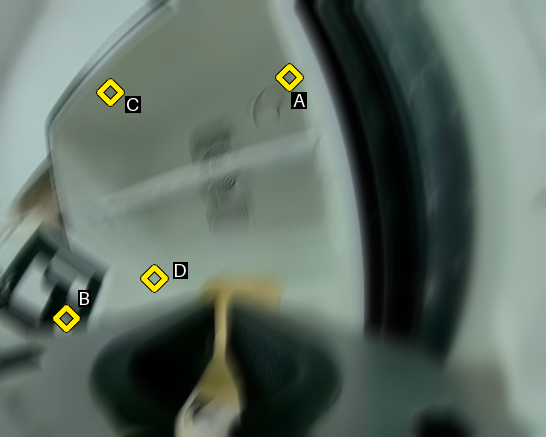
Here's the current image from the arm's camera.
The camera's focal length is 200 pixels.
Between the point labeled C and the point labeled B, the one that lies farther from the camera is the point labeled C.
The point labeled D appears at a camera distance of 37.4 cm.
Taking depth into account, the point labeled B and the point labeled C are 28.1 cm apart.
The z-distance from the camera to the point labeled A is 29.3 cm.
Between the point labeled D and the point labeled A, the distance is 48.5 cm.
